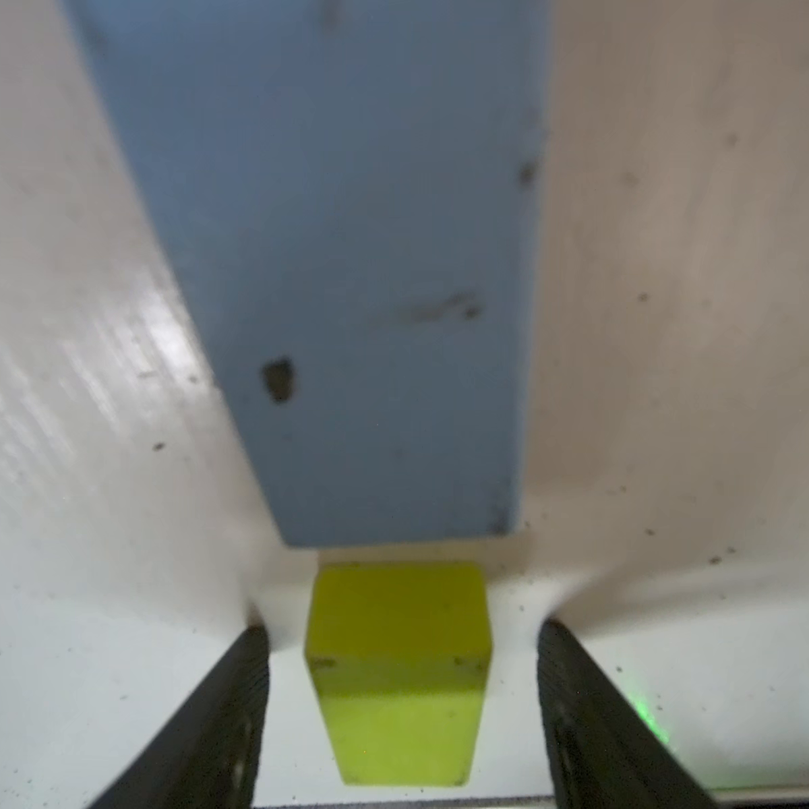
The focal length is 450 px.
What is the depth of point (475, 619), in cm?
7.3
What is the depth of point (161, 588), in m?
0.084
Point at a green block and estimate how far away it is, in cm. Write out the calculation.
Pixel: (400, 636)
Opposite edges: (311, 674), (487, 674)
Apparent size = 487 - 311 = 176 px
Real size ≈ 2.8 cm
Depth = focal length * real size / apparent size = 450 * 2.8 / 176 = 7.2 cm
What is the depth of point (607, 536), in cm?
8.1
